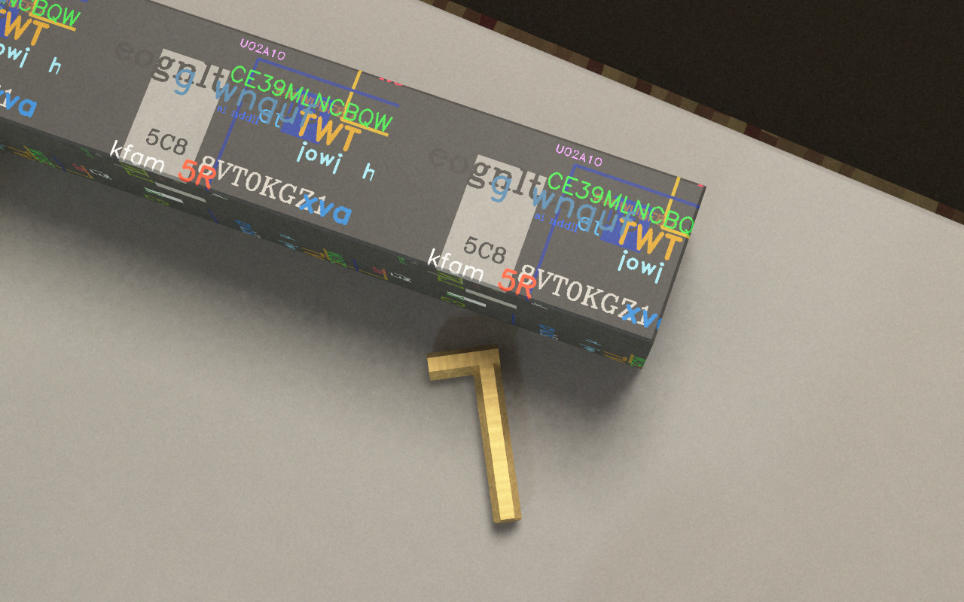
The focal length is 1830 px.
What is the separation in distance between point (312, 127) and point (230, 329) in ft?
0.215

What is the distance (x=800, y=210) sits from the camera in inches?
19.81

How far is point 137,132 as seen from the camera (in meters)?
0.468

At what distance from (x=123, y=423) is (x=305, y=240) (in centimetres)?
7.1

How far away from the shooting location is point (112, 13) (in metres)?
0.475

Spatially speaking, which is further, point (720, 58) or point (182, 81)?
point (720, 58)

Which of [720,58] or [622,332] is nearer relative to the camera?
[622,332]

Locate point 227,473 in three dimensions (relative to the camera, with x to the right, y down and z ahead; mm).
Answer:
(-68, 46, 490)

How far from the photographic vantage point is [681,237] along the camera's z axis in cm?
46.1

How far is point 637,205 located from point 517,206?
0.099 ft

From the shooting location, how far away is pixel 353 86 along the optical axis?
47.0 centimetres

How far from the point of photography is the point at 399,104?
469mm

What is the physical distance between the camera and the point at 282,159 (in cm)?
46.6

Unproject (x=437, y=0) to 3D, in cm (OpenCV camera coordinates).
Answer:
(-3.3, -22.7, 137.6)

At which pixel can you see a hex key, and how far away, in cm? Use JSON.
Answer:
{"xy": [489, 421], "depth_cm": 48.6}

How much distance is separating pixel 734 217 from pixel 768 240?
0.037ft

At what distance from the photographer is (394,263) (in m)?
0.472

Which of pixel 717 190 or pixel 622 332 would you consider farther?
pixel 717 190
